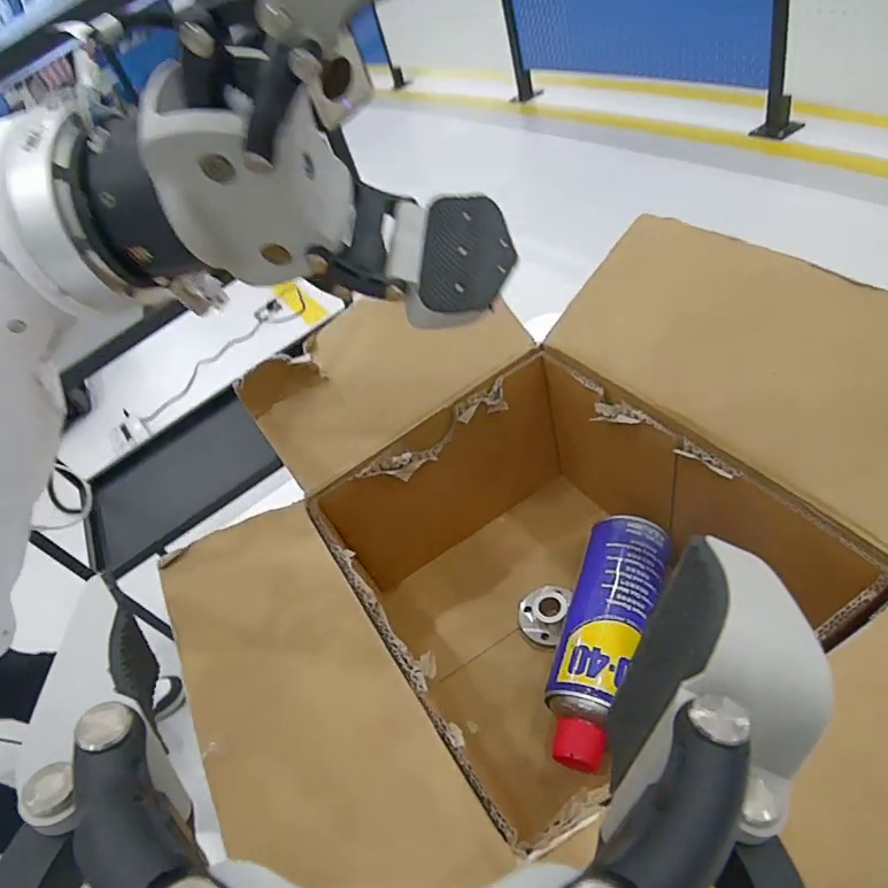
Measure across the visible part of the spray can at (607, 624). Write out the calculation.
True span ≈ 19.2 cm
Endpoints: (565, 765), (640, 519)
Span in pixels = √((640 - 565)² + (765 - 519)²) = 257 px
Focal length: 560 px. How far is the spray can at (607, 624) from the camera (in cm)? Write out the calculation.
Depth = focal length × true span / span in pixels = 560 × 19.2 / 257 = 41.8 cm
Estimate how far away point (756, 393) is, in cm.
33.4
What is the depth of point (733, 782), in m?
0.073
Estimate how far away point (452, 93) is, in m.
2.905
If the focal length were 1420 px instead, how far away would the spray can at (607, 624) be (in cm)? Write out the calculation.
Depth = focal length × true span / span in pixels = 1420 × 19.2 / 257 = 106.1 cm
